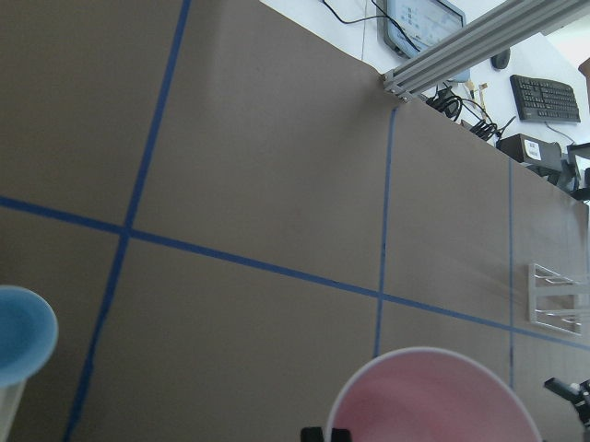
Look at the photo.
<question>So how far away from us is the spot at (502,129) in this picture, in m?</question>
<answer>Close to 1.198 m.</answer>
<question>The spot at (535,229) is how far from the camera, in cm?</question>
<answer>The depth is 102.4 cm.</answer>
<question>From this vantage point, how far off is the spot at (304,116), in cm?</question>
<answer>Close to 65.3 cm.</answer>
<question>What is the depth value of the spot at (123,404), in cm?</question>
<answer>Around 43.8 cm.</answer>
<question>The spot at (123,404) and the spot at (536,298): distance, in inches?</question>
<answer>Estimated: 35.3 in.</answer>
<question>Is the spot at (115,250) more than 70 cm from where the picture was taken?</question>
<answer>no</answer>
